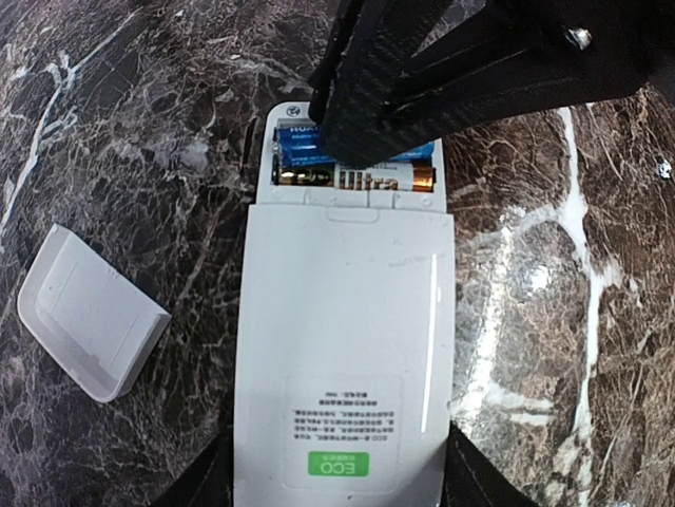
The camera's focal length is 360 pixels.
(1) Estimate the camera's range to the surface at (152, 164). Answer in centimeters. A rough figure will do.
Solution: Close to 11 cm.
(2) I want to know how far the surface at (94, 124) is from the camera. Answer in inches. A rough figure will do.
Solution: 5 in, roughly.
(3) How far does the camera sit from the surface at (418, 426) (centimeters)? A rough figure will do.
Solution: I'd say 8 cm.
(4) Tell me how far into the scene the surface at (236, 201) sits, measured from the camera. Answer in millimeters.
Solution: Its depth is about 110 mm.
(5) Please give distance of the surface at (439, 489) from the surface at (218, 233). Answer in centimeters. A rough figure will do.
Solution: Looks like 10 cm.
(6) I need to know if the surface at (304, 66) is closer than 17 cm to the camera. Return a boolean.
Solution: true
